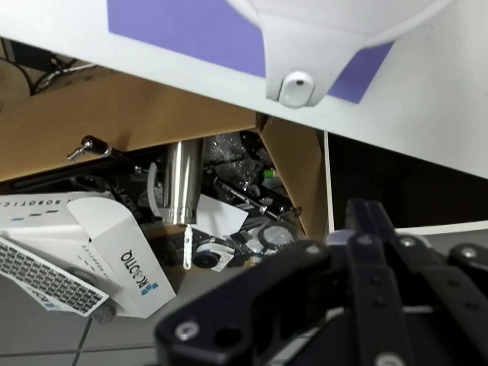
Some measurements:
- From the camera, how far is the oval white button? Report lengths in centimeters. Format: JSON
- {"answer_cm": 20.1}
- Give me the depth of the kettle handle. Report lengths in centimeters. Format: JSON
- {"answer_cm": 17.8}
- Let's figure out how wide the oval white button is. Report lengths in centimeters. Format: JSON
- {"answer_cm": 1.8}
